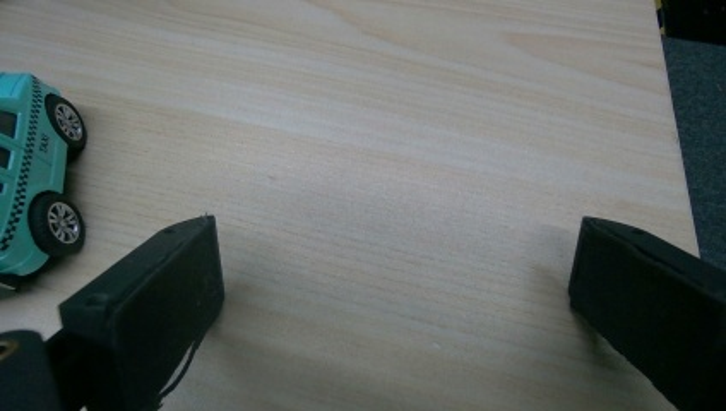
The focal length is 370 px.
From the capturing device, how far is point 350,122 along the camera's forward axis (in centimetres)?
12.6

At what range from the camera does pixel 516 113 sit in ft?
0.42

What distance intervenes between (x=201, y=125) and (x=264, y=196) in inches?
1.46

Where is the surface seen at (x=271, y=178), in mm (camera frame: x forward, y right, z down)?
(116, -28, -8)

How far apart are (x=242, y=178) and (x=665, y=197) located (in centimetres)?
12.9

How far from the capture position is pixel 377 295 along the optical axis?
99 mm

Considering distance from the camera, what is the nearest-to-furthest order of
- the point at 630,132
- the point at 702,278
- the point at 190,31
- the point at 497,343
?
the point at 702,278 < the point at 497,343 < the point at 630,132 < the point at 190,31

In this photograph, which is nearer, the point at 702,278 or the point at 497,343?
the point at 702,278

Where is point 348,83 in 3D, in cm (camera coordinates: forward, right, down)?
(13.4, -0.5, -4.4)

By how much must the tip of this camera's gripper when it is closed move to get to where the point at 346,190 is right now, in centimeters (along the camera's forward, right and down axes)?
(0.1, -1.4, -1.1)

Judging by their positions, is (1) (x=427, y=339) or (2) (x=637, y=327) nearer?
(2) (x=637, y=327)

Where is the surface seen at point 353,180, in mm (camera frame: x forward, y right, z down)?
(115, -3, -8)

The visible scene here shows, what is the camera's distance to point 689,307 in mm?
60

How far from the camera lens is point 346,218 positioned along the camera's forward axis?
0.359ft

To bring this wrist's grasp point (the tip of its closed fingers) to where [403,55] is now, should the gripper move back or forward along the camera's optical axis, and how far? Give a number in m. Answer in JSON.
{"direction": "forward", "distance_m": 0.028}

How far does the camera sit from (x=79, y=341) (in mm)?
49

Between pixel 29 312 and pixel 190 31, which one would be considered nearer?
pixel 29 312

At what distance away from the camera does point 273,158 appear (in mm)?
119

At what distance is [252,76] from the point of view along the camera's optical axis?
0.14 m

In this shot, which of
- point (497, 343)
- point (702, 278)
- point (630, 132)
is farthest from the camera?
point (630, 132)

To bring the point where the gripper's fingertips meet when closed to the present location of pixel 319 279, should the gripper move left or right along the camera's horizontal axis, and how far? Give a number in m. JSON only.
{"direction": "left", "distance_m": 0.020}

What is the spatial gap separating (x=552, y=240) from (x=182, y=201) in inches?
4.31

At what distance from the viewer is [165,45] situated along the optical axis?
0.14 meters

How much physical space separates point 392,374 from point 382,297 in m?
0.02

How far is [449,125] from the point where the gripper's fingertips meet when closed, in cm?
4.1

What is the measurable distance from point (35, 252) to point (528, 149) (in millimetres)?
141

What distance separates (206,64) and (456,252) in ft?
0.37
